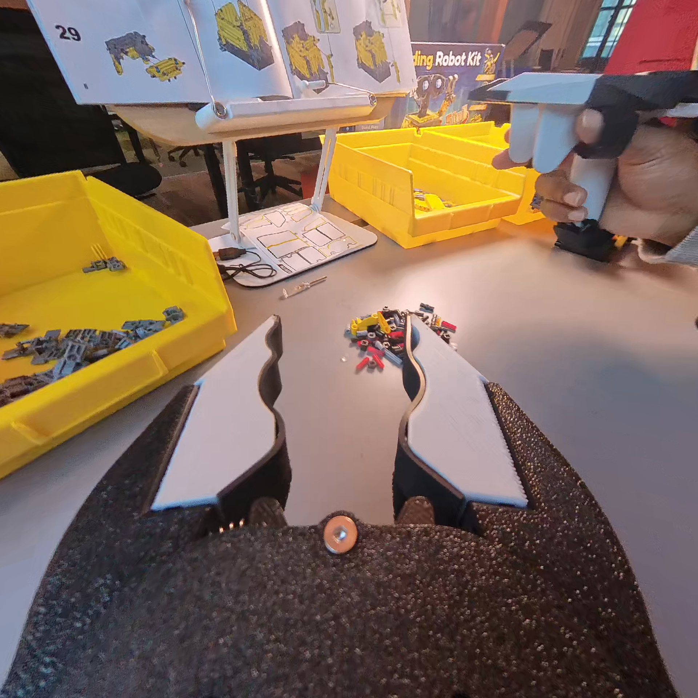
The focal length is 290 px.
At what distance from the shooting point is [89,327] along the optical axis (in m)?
0.29

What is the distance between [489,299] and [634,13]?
0.97 m

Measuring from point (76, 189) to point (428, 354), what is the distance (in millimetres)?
456

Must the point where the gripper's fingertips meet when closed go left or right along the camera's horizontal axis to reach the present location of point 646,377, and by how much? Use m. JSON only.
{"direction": "right", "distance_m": 0.258}

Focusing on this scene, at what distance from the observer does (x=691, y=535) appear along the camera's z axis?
169mm

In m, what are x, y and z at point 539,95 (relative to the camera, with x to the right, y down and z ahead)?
(0.133, -0.176, 0.204)

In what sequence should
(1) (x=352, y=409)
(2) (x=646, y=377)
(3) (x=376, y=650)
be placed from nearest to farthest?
(3) (x=376, y=650)
(1) (x=352, y=409)
(2) (x=646, y=377)

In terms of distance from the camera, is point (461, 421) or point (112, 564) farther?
point (461, 421)

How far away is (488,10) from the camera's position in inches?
21.34

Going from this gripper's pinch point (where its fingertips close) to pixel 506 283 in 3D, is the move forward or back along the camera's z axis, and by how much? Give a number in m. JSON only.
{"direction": "forward", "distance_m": 0.212}

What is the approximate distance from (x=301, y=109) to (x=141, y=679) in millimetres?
379

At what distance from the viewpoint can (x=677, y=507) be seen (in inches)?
7.07

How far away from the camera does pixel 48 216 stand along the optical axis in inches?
13.05

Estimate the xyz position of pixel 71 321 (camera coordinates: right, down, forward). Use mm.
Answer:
(-283, -28, 299)

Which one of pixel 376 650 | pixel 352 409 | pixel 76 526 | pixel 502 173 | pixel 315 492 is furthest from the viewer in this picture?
pixel 502 173

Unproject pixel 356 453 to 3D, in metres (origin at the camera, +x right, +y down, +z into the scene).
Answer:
(0.005, 0.073, 0.205)

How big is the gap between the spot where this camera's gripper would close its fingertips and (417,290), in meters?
0.22

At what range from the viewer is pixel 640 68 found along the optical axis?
2.312ft

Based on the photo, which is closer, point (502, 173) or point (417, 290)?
point (417, 290)

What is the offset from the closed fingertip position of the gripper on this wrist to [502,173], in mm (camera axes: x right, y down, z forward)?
(240, -259, 304)

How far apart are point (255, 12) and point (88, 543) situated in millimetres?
391

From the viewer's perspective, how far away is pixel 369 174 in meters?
0.43

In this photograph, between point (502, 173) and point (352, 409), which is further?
point (502, 173)

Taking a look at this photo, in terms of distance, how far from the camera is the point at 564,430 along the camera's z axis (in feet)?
0.71

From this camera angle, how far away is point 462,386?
9.2cm

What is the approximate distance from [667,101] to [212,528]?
335 mm

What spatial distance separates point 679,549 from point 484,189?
50.0cm
